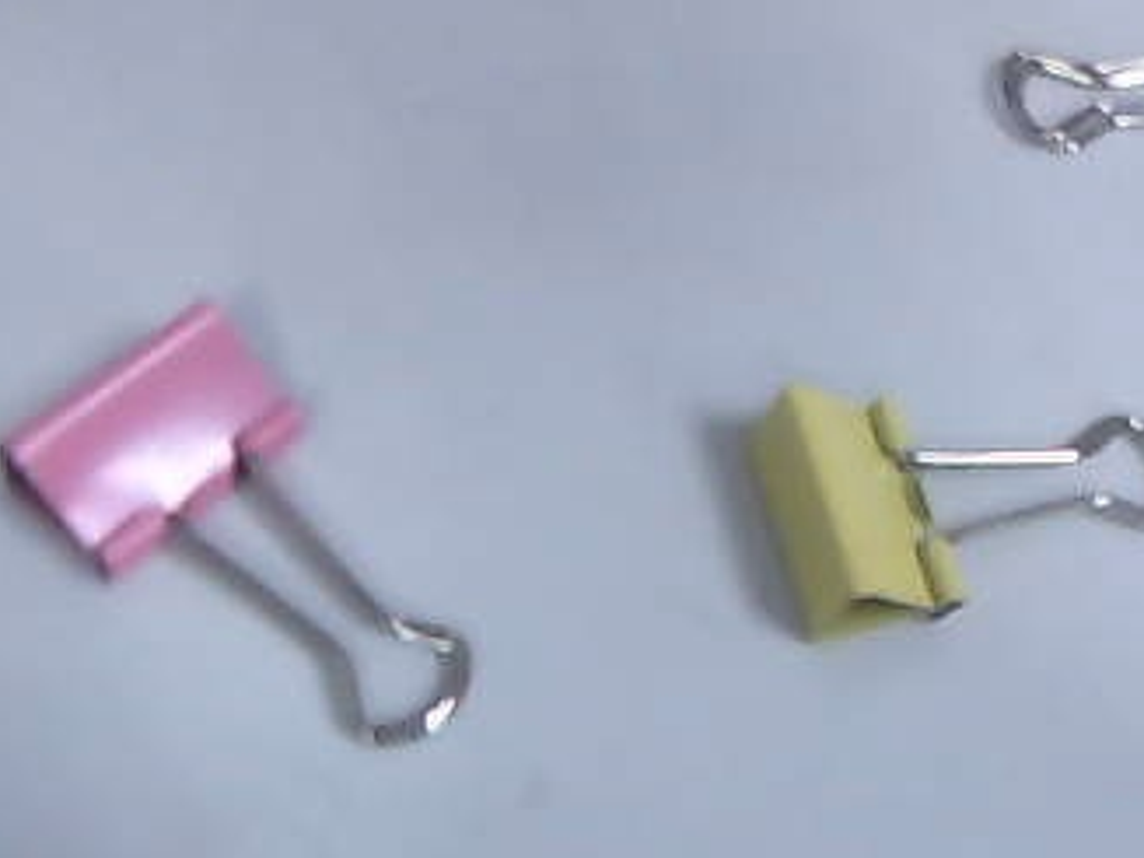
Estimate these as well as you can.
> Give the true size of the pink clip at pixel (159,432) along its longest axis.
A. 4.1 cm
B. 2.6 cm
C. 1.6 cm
B
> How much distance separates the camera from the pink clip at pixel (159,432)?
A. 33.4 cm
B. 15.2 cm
B
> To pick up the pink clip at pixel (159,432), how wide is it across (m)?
0.016 m
